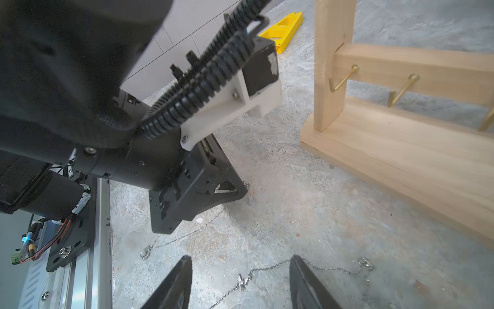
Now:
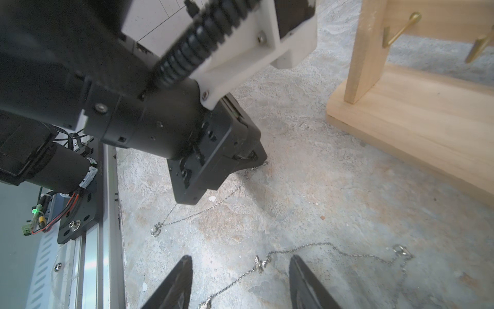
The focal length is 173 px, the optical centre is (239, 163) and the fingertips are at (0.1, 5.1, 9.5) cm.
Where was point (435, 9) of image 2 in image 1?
[368, 64]
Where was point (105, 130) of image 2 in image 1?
[92, 167]
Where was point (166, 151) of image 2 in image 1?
[147, 183]
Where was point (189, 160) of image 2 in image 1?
[168, 192]
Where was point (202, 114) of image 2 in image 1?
[181, 153]
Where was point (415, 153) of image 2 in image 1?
[372, 174]
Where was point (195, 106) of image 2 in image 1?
[176, 147]
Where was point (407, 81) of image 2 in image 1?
[365, 112]
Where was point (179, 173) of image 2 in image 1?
[158, 204]
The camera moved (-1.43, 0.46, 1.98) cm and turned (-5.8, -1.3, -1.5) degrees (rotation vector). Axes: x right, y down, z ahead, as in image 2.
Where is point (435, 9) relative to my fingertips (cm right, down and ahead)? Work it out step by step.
Same point in image 1: (368, 64)
Lens distortion: small
Without the rotation = (368, 64) rotated by (5.8, 1.3, 1.5) degrees = (386, 41)
Parallax in x = 386 - 435 = -49 px
Pixels from centre = 386 - 239 = 147 px
Depth = (focal length * move right - pixels from centre * move ahead) / parallax = (173 * (-1.43) - 147 * 1.98) / (-49) = (-247.39 - 291.06) / (-49) = -538.45 / (-49) = 11.0 cm
Right of the camera: about 12.4 cm
Down from the camera: about -9.1 cm
Offset = (right, down, depth) - fingertips = (12.4, -9.1, 11.0) - (0.1, 5.1, 9.5) = (12.3, -14.2, 1.5) cm
Is that point where the fingertips would close? no
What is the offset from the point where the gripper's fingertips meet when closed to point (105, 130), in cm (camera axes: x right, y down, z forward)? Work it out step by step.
Same point in image 1: (92, 167)
Lens distortion: small, but non-square pixels can throw off triangulation
Depth: about 10.4 cm
Right of the camera = (x - centre x) * depth / focal length = (105 - 239) * 10.4 / 173 = -8.1 cm
Down from the camera = (y - centre y) * depth / focal length = (130 - 163) * 10.4 / 173 = -2.0 cm
Offset = (right, down, depth) - fingertips = (-8.1, -2.0, 10.4) - (0.1, 5.1, 9.5) = (-8.2, -7.1, 0.9) cm
Is that point where the fingertips would close? no
